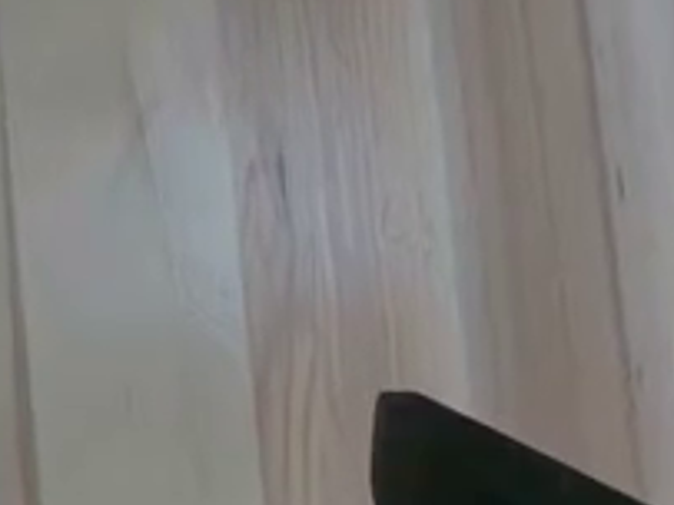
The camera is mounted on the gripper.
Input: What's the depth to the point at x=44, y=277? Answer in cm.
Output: 20.2 cm
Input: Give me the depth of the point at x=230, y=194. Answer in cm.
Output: 21.4 cm
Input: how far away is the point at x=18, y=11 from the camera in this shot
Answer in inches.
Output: 8.0 in
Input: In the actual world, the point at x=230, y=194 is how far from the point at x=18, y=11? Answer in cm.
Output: 5.5 cm
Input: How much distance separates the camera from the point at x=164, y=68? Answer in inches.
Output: 8.3 in
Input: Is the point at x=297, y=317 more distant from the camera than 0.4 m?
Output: no
